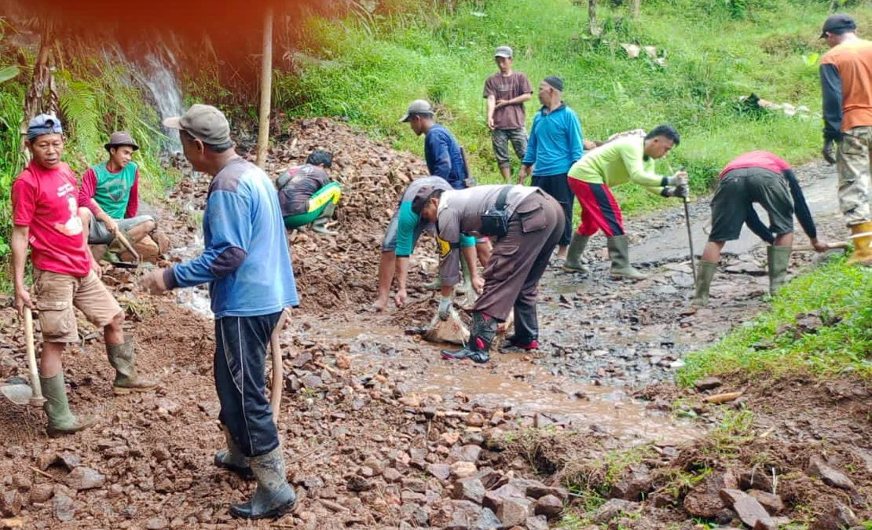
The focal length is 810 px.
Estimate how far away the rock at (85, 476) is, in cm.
420.3
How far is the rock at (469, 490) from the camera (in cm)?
399.0
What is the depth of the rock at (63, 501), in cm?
399.6
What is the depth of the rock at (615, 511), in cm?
365.2
